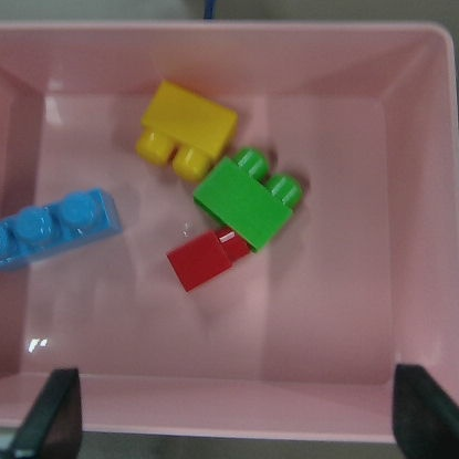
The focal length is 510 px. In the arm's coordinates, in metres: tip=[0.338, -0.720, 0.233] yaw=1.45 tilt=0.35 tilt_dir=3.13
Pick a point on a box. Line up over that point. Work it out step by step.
Box: pixel (283, 348)
Spot straight below the gripper: (227, 343)
Offset right in the image: about 0.042 m
Offset up in the image: about -0.004 m
Image right, in the arm's axes = (cos(yaw), sin(yaw)) = (cos(1.45), sin(1.45)) = (0.121, 0.993)
Image up, in the arm's axes = (-sin(yaw), cos(yaw)) = (-0.993, 0.121)
Move = offset right * image right + offset up * image up = 0.042 * (0.121, 0.993) + (-0.004) * (-0.993, 0.121) = (0.009, 0.041) m
Goal = tip + move = (0.338, -0.720) + (0.009, 0.041) = (0.347, -0.679) m
Length of the move = sqrt(0.009^2 + 0.041^2) = 0.042 m
Lined up to begin with (within 0.02 m)? 0.042 >= 0.02, so no
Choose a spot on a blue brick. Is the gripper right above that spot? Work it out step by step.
Blue brick: pixel (18, 240)
Spot straight below the gripper: (227, 343)
Offset right in the image: about -0.143 m
Offset up in the image: about 0.074 m
Image right, in the arm's axes = (cos(yaw), sin(yaw)) = (cos(1.45), sin(1.45)) = (0.121, 0.993)
Image up, in the arm's axes = (-sin(yaw), cos(yaw)) = (-0.993, 0.121)
Move = offset right * image right + offset up * image up = -0.143 * (0.121, 0.993) + 0.074 * (-0.993, 0.121) = (-0.091, -0.133) m
Goal = tip + move = (0.338, -0.720) + (-0.091, -0.133) = (0.247, -0.853) m
Length of the move = sqrt((-0.091)^2 + (-0.133)^2) = 0.161 m
Lined up (within 0.02 m)? 0.161 >= 0.02, so no
